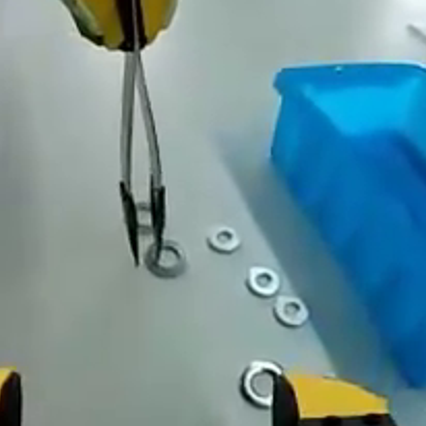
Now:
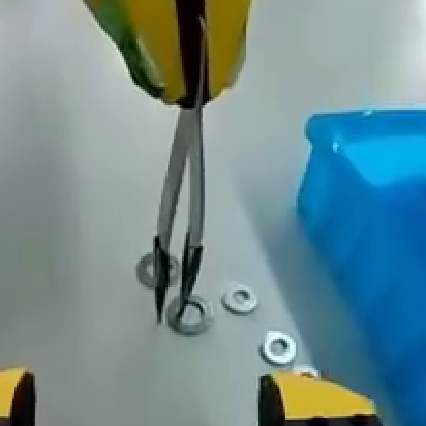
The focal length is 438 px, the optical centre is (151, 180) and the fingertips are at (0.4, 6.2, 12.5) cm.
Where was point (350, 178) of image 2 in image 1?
[322, 128]
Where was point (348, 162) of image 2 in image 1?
[319, 112]
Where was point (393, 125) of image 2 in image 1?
[360, 77]
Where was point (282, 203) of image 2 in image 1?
[257, 155]
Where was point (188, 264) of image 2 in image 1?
[155, 207]
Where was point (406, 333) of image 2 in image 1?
[383, 263]
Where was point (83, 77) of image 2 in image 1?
[55, 61]
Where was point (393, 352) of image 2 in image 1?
[372, 280]
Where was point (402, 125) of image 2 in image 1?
[368, 77]
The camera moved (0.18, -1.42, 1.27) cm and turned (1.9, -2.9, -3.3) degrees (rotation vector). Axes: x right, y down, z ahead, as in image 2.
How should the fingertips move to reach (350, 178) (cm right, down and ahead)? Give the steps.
Same point in image 1: (322, 128)
Lens distortion: too large to triangulate
Depth ≈ 16.6 cm
Right of the camera ≈ 8.1 cm
Down from the camera ≈ -0.1 cm
From the fingertips = (right, down, depth) - fingertips = (8.1, -0.1, 16.6) - (0.4, 6.2, 12.5) = (7.7, -6.3, 4.1) cm
Between the fingers? no
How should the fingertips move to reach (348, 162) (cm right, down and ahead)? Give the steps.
Same point in image 1: (319, 112)
Lens distortion: too large to triangulate
Depth ≈ 16.7 cm
Right of the camera ≈ 8.1 cm
Down from the camera ≈ -0.7 cm
From the fingertips = (right, down, depth) - fingertips = (8.1, -0.7, 16.7) - (0.4, 6.2, 12.5) = (7.7, -6.9, 4.2) cm
Between the fingers? no
